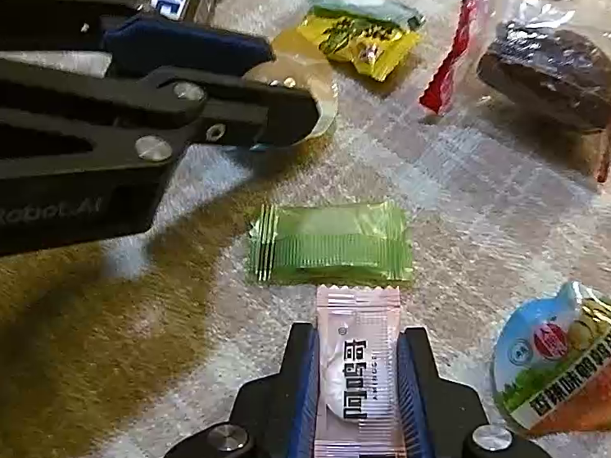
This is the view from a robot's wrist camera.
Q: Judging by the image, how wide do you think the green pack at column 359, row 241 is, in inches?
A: Looks like 0.9 in.
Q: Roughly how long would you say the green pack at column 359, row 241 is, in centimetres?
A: around 4.7 cm
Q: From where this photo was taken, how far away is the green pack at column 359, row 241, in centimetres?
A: The depth is 14.3 cm.
